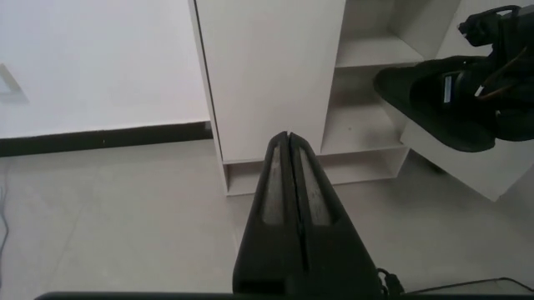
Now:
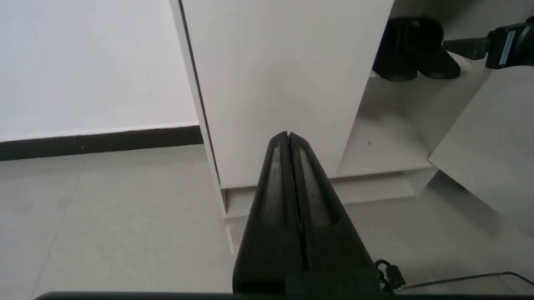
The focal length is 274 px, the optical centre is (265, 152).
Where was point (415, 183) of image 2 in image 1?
[391, 164]
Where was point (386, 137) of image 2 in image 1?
[363, 123]
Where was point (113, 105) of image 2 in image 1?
[132, 103]
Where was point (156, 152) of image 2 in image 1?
[167, 146]
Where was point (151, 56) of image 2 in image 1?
[167, 60]
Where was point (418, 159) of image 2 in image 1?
[391, 139]
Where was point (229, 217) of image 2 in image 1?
[231, 194]
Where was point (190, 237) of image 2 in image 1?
[198, 212]
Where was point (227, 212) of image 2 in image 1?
[229, 189]
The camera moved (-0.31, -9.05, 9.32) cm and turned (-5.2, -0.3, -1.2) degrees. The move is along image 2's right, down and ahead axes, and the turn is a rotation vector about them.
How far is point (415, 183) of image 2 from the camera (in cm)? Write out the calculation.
Same point in image 1: (391, 164)
Lens distortion: small
Corrected for the turn = (391, 164) rotated by (5.2, 0.3, 1.2) degrees = (393, 142)
Parallax in y = 142 - 183 = -41 px
Pixels from centre = 142 - 152 = -10 px
Depth = (focal length · move down - pixels from centre · move ahead) / parallax = (274 · (-9.05) - (-10) · 9.32) / (-41) = (-2479.7 - (-93.2)) / (-41) = -2386.5 / (-41) = 58.2 cm
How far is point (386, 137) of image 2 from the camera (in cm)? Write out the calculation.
Same point in image 1: (363, 123)
Lens distortion: small
Corrected for the turn = (363, 123) rotated by (5.2, 0.3, 1.2) degrees = (367, 100)
Parallax in y = 100 - 137 = -37 px
Pixels from centre = 100 - 152 = -52 px
Depth = (focal length · move down - pixels from centre · move ahead) / parallax = (274 · (-9.05) - (-52) · 9.32) / (-37) = (-2479.7 - (-484.64)) / (-37) = -1995.06 / (-37) = 53.9 cm
